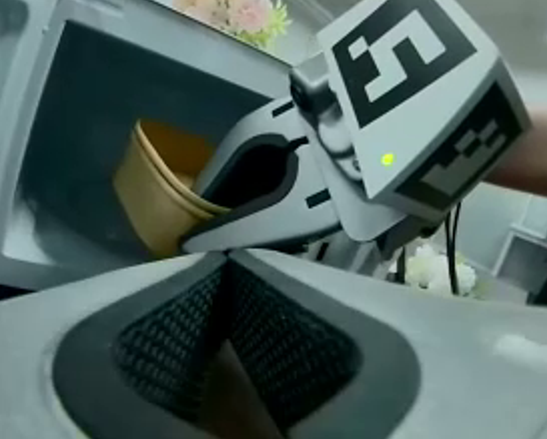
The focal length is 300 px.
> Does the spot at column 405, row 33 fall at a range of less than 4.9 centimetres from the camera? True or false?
false
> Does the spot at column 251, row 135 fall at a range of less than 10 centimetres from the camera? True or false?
false
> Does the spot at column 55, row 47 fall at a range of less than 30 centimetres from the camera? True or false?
true
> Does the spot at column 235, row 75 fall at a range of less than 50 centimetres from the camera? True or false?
true
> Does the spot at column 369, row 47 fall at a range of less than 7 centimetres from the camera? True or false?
false
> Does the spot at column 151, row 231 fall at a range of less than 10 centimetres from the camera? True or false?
false
